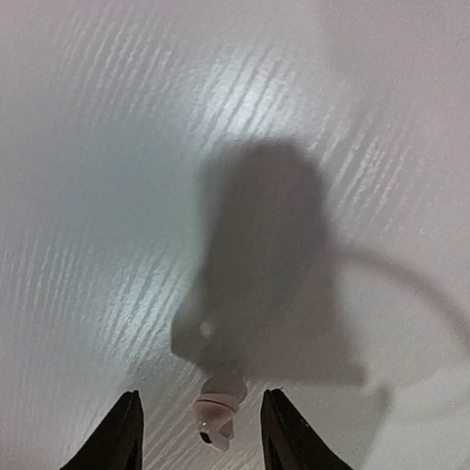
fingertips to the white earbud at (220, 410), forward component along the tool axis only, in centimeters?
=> 0.7
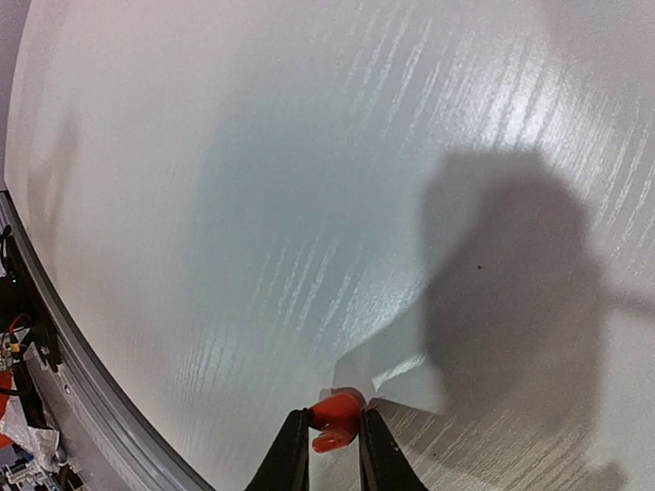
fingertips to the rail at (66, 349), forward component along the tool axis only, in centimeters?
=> 12.8
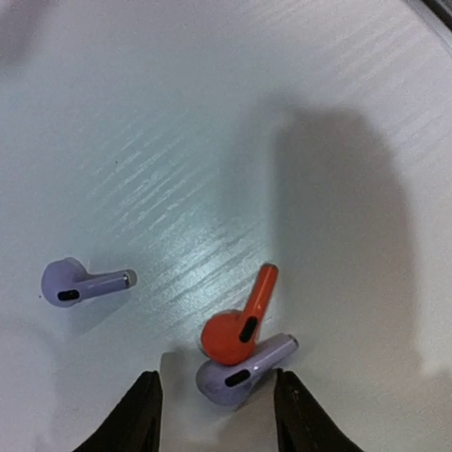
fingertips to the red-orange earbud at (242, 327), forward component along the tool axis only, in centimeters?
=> 0.6
